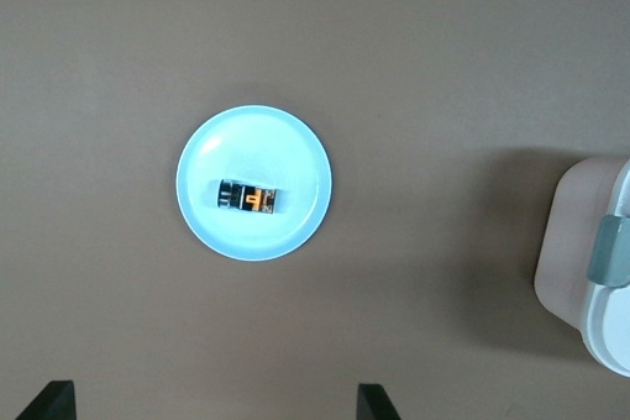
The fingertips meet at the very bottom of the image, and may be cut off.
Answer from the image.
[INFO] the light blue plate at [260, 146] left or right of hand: right
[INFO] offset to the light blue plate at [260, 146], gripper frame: right: 1.0 inches, up: 4.9 inches, forward: 16.9 inches
